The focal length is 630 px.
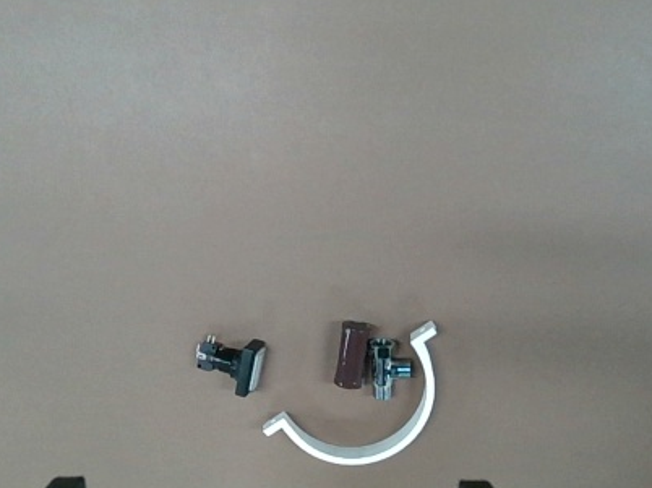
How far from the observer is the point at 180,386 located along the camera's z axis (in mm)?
632

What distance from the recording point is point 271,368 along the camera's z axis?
24.64 inches

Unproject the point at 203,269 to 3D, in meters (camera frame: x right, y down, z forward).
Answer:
(-0.120, 0.026, 0.612)

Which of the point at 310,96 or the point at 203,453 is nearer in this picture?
the point at 310,96

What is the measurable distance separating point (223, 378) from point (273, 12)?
0.353m

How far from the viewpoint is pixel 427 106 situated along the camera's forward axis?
1.904 feet

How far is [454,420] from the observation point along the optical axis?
2.056ft

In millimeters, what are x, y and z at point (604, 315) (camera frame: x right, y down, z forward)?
(267, 69, 605)

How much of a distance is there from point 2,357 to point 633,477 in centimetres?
65.8

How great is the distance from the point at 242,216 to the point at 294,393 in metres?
0.185

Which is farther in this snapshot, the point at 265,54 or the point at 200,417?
the point at 200,417

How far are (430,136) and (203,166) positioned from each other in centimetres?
21.3

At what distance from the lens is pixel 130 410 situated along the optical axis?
2.094 ft

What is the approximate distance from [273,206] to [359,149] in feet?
0.317

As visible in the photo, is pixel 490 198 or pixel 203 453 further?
pixel 203 453

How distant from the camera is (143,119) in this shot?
1.940 ft

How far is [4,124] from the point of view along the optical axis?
59.7 cm

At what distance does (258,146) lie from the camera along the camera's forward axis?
592mm

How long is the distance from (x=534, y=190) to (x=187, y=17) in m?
0.355

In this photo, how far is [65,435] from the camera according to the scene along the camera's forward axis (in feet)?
2.117

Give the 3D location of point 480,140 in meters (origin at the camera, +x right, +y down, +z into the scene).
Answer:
(0.141, -0.094, 0.583)
